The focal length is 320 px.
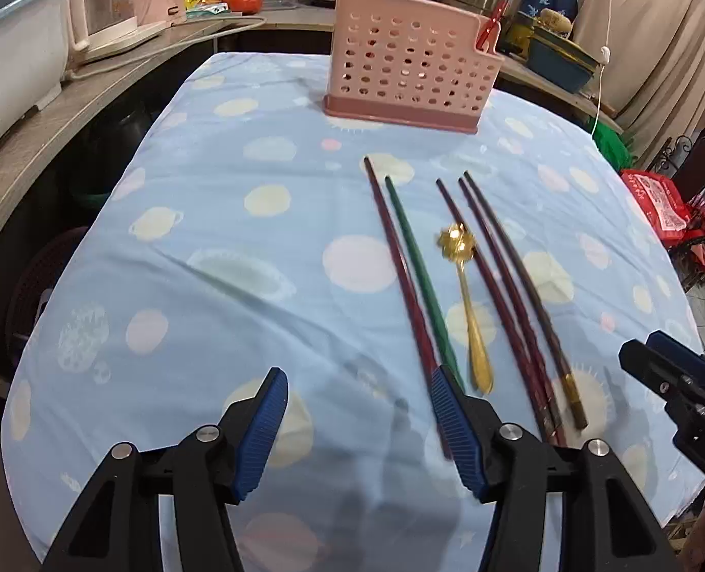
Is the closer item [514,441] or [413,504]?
[514,441]

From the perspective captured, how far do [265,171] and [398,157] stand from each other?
0.120 meters

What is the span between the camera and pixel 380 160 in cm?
26.5

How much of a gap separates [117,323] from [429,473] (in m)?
0.198

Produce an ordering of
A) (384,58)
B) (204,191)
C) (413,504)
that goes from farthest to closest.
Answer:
(384,58)
(204,191)
(413,504)

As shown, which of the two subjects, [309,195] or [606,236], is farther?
[606,236]

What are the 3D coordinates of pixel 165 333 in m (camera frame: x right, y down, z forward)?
(-0.108, 0.027, 0.156)

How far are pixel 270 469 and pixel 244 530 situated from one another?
0.118 feet

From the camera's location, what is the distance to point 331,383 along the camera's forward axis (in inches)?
6.14

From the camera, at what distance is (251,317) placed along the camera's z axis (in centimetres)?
17.0

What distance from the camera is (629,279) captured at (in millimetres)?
236

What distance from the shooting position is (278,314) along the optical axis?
17.3cm

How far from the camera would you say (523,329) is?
18.7 centimetres

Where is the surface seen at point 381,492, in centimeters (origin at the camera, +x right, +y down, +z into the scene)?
(1.3, 9.9, 12.8)

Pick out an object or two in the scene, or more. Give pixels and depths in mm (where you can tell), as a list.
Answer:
- white blender jug [101, 13]
- gold spoon [479, 361]: 169 mm
- pink perforated utensil holder [411, 57]: 247 mm

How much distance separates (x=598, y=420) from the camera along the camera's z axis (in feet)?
0.506

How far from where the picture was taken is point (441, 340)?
0.573ft

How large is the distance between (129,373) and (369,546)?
0.156 meters
